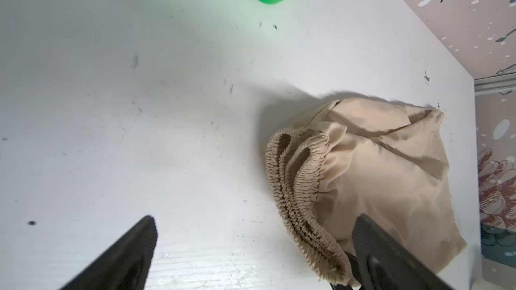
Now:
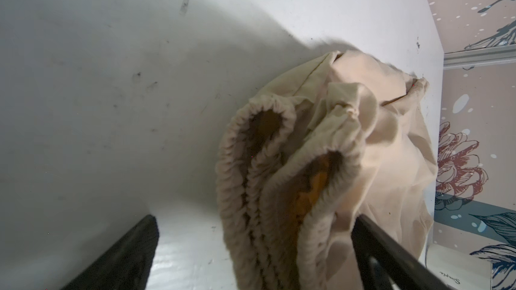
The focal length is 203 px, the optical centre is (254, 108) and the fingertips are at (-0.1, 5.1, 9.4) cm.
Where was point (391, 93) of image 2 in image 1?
[394, 123]
